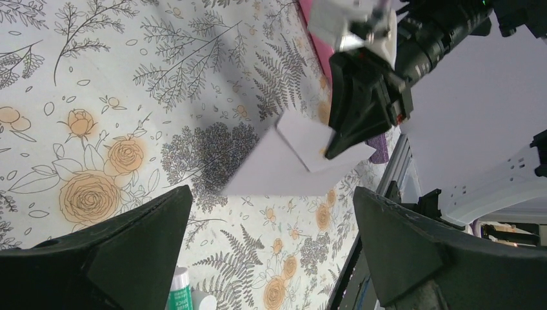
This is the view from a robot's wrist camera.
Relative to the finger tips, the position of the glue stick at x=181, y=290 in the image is lower.
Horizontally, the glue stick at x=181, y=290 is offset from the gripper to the left.
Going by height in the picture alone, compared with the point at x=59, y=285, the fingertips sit higher.
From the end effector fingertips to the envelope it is 146mm.
